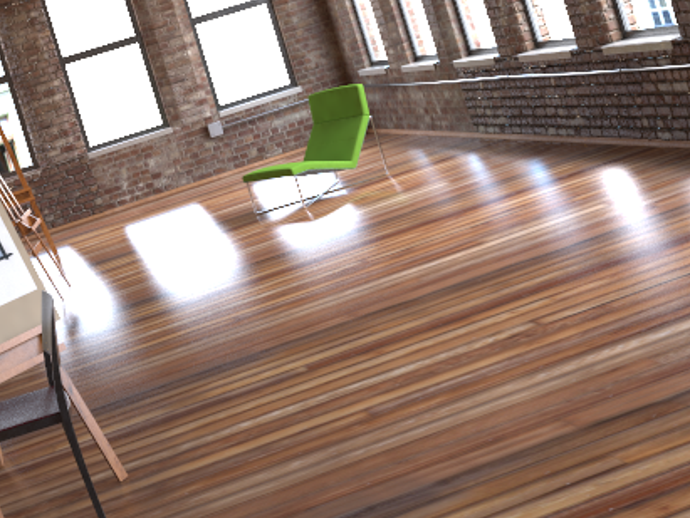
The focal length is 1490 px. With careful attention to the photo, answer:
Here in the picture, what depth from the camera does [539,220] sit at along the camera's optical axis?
8.55 metres

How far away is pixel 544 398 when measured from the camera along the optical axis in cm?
537

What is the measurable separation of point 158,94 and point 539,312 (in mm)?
9973

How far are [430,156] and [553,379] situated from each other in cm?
720

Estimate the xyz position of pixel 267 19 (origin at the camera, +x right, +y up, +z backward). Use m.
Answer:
(-0.83, 2.62, -16.16)

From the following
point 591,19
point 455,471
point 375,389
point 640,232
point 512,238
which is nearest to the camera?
point 455,471

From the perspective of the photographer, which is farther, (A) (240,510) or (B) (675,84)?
(B) (675,84)

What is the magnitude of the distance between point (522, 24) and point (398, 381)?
19.6 feet

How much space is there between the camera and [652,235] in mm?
7376

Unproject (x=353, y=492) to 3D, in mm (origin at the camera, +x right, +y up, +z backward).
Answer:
(19, -743, -4968)

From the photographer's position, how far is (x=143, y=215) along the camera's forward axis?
1463cm

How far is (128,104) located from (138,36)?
753mm

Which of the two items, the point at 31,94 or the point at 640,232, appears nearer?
the point at 640,232

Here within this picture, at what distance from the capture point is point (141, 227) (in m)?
13.7

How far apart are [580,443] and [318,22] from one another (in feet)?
38.7

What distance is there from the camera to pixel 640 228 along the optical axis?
7592 millimetres

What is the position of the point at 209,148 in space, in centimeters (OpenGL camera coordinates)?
(-145, 118, -1597)

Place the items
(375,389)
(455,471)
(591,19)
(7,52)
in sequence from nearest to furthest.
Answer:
(455,471) < (375,389) < (591,19) < (7,52)

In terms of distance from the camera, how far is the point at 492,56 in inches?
478

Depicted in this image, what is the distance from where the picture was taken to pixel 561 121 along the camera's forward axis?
11200 millimetres

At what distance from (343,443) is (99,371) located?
9.02 feet

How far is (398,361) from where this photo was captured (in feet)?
21.0

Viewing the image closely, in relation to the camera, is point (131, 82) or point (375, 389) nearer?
point (375, 389)
